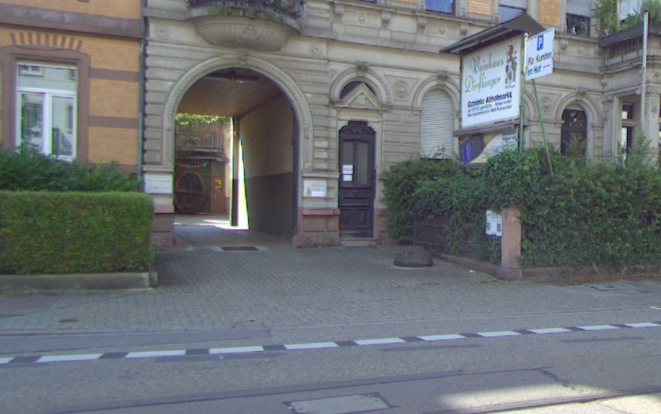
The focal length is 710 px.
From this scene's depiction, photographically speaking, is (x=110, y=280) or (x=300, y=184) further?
(x=300, y=184)

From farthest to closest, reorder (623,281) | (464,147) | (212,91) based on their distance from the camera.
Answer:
(212,91) > (464,147) > (623,281)

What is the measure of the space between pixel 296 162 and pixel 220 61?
2.78 meters

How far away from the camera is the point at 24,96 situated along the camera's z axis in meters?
16.7

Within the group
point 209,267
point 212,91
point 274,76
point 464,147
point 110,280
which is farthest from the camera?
point 212,91

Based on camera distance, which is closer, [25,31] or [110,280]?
[110,280]

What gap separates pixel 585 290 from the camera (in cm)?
1106

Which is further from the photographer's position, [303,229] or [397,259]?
[303,229]

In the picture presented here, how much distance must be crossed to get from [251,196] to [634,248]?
1526 centimetres

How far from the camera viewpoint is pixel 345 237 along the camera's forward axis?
17.8m

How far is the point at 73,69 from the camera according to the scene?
53.6 feet

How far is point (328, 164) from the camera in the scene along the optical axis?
17.8m

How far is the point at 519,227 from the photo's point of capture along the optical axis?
41.1 ft

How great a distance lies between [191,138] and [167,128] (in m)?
27.5

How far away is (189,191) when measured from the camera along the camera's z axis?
4399 centimetres

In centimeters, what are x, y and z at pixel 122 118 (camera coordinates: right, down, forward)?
(-436, -185, 1663)

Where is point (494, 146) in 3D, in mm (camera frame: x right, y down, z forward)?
(3025, -1082, 12861)

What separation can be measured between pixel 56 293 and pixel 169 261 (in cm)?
353

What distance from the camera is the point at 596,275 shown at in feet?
40.8

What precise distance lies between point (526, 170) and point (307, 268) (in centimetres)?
435

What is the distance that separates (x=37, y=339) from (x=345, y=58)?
38.4 ft

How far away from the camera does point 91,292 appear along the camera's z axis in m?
10.4

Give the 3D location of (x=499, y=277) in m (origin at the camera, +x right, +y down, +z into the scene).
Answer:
(2.97, 1.19, 12.20)
